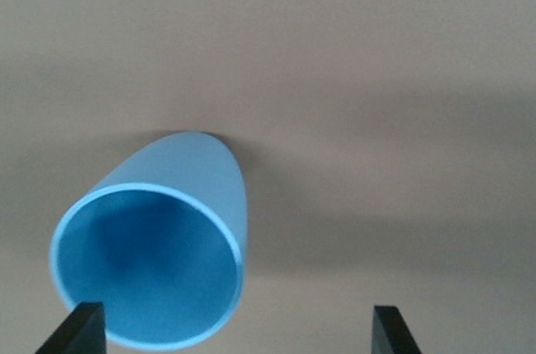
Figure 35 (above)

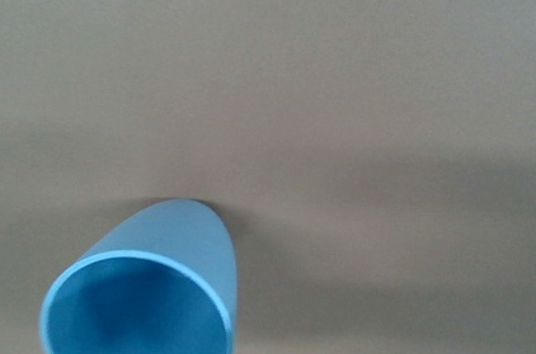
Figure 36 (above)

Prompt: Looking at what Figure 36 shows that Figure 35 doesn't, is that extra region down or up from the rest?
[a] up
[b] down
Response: [a]

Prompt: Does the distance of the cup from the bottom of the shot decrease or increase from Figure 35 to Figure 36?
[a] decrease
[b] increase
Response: [a]

